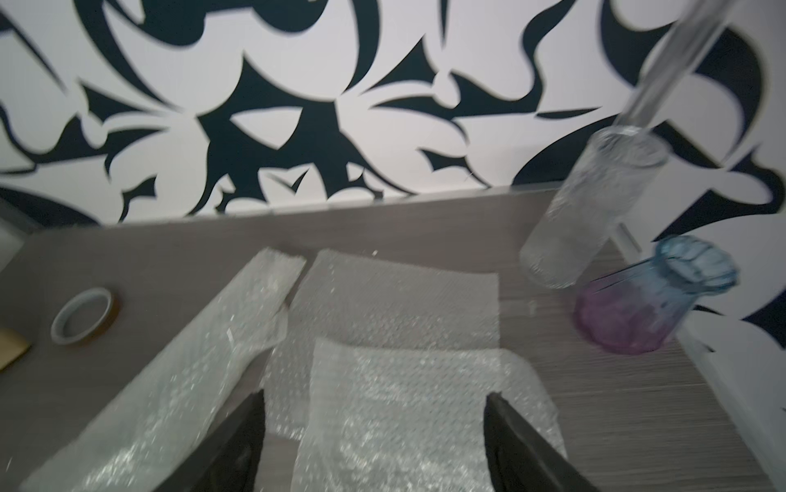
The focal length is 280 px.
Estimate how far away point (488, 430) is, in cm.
8.7
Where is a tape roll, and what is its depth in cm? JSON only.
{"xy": [96, 292], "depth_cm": 44.8}
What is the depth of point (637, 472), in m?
0.279
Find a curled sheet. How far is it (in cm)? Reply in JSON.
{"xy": [145, 431], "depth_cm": 26.7}
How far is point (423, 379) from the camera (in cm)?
34.4
